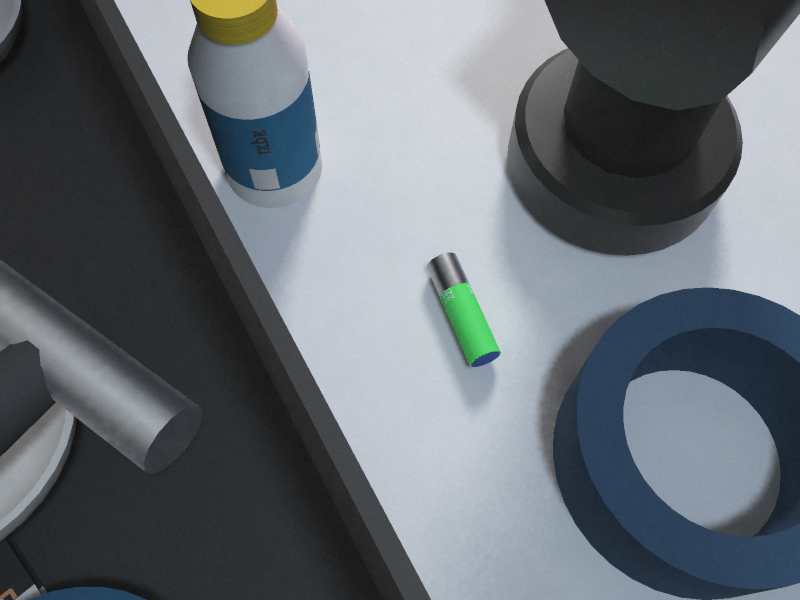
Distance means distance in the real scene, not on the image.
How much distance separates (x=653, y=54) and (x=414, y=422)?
0.553 feet

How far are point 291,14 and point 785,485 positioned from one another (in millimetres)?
326

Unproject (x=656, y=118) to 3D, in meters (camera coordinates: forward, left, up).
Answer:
(0.310, -0.098, 0.069)

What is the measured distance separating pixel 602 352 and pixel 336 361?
11.3cm

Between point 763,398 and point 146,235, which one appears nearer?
point 763,398

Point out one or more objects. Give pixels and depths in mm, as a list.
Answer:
- bottle (256,99): 308 mm

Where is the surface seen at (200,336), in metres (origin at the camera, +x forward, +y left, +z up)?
(0.350, 0.086, -0.016)

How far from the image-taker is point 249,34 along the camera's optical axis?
28.9cm

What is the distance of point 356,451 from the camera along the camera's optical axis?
13.10 inches

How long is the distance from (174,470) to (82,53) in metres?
0.224

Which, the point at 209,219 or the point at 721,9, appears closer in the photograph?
the point at 209,219

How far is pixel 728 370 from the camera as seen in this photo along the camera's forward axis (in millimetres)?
334

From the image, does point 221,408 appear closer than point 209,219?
No

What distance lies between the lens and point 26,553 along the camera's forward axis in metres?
0.313

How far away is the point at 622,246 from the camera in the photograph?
0.359 metres

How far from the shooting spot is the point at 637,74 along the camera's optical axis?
27.6 cm

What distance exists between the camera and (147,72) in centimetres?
19.9

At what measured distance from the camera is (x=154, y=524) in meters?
0.317
